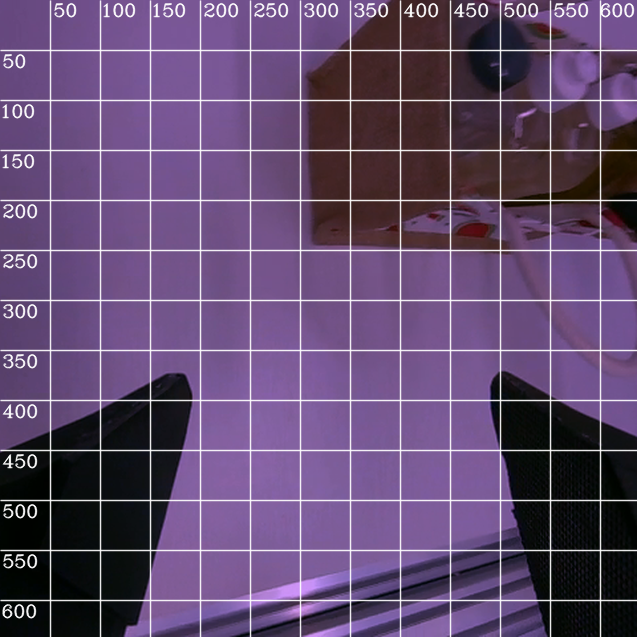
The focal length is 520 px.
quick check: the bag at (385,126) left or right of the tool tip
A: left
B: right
B
